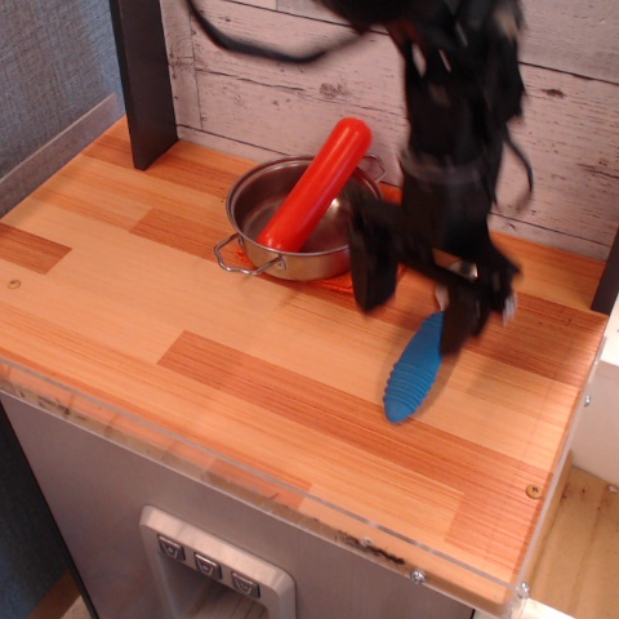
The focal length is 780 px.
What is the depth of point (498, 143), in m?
0.374
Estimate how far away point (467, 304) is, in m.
0.382
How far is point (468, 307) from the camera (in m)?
0.382
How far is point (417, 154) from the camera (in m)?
0.360
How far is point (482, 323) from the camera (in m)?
0.414
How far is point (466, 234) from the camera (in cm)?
39.1
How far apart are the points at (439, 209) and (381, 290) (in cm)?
8.6
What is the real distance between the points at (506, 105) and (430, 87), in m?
0.036
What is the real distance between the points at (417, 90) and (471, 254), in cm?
8.4
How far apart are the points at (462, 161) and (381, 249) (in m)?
0.080
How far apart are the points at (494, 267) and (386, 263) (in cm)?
7.8
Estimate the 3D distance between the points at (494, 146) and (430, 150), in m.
0.038
